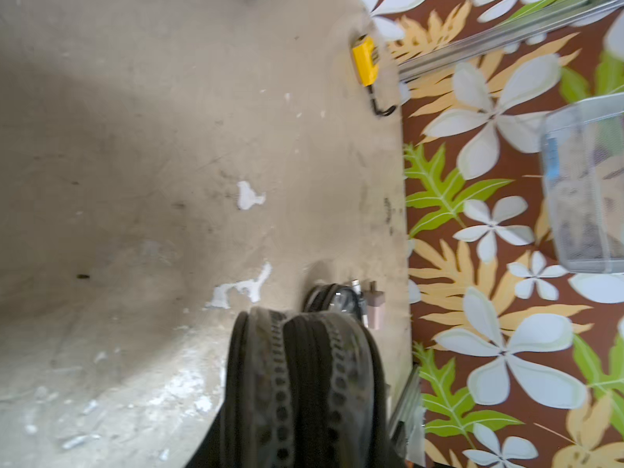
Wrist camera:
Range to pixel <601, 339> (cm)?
Pixel <601, 339> sits about 55.5 cm away.
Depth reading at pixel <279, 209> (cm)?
Estimated at 23.6 cm.
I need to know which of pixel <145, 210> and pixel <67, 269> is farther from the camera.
Pixel <145, 210>.
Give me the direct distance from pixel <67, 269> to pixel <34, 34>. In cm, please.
Close to 9.2 cm.
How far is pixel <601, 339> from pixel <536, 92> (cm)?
Somewhere around 48.3 cm.
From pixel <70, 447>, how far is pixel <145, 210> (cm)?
I'd say 10.4 cm.
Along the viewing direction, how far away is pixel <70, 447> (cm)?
I'd say 10.6 cm.
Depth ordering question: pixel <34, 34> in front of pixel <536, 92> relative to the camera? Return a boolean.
true
